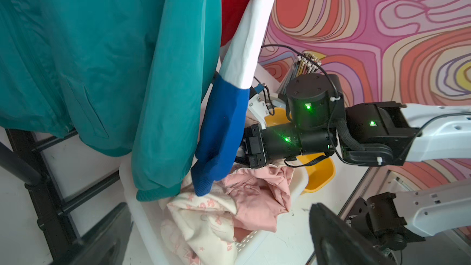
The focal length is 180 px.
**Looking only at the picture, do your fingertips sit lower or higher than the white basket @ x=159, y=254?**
The fingertips are higher in the picture.

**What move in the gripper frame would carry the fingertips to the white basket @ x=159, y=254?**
It's 87 mm left, 218 mm down and 91 mm forward in the gripper's frame.

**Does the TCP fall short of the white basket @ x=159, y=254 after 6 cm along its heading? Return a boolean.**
True

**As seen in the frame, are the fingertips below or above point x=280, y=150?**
The fingertips appear below point x=280, y=150 in the frame.

